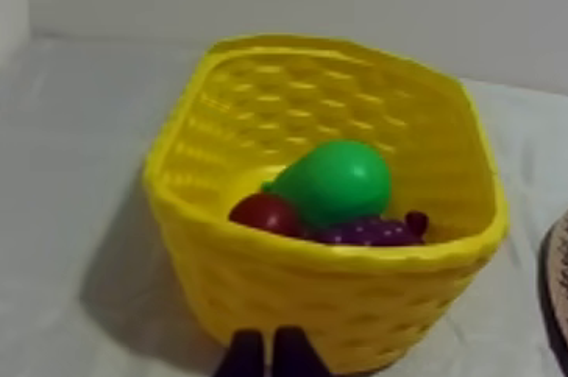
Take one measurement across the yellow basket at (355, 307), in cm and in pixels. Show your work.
Physical span ≈ 18.2 cm
Edge pixels: (149, 153), (495, 250)
Span in pixels = √((495 - 149)² + (250 - 153)²) = 359 px
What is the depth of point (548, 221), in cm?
46.5
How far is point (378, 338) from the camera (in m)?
0.306
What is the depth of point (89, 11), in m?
0.663
